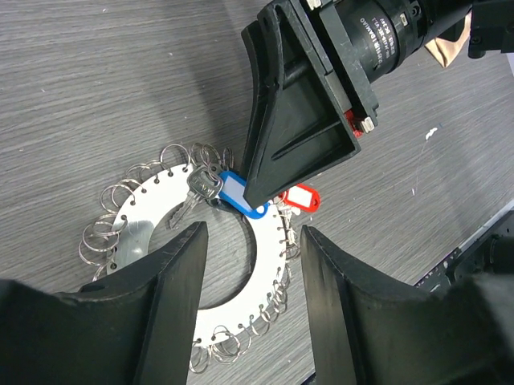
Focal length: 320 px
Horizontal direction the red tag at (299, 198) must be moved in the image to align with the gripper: left.
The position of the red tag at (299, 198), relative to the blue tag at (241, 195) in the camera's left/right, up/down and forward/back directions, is 50 mm to the right, 3 mm down and 59 mm forward.
